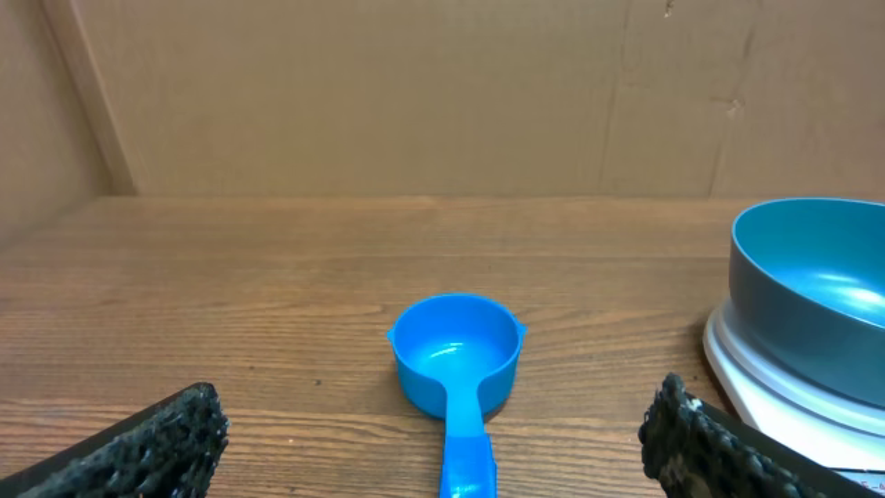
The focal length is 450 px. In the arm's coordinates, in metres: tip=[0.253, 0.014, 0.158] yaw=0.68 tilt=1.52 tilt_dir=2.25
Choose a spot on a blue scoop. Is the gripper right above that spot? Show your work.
Blue scoop: pixel (457, 334)
Spot straight below the gripper: below the picture
Gap right in the picture ≈ 0.009 m
Gap up in the picture ≈ 0.204 m
Picture right, in the arm's axes = (cos(yaw), sin(yaw)) = (cos(0.68), sin(0.68)) = (0.778, 0.629)
Picture up, in the arm's axes = (-sin(yaw), cos(yaw)) = (-0.629, 0.778)
Move = gap right * picture right + gap up * picture up = 0.009 * (0.778, 0.629) + 0.204 * (-0.629, 0.778) = (-0.121, 0.164) m
New position = tip + move = (0.253, 0.014) + (-0.121, 0.164) = (0.132, 0.178) m
Length of the move = sqrt((-0.121)^2 + 0.164^2) = 0.204 m
Lined up (within 0.02 m)? 0.204 >= 0.02, so no
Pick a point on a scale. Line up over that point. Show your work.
Scale: pixel (819, 422)
Spot straight below the gripper: below the picture
Gap right in the picture ≈ 0.218 m
Gap up in the picture ≈ 0.111 m
Picture right, in the arm's axes = (cos(yaw), sin(yaw)) = (cos(0.68), sin(0.68)) = (0.778, 0.629)
Picture up, in the arm's axes = (-sin(yaw), cos(yaw)) = (-0.629, 0.778)
Move = gap right * picture right + gap up * picture up = 0.218 * (0.778, 0.629) + 0.111 * (-0.629, 0.778) = (0.100, 0.223) m
New position = tip + move = (0.253, 0.014) + (0.100, 0.223) = (0.353, 0.237) m
Length of the move = sqrt(0.100^2 + 0.223^2) = 0.244 m
Already lined up (within 0.02 m)? 0.244 >= 0.02, so no
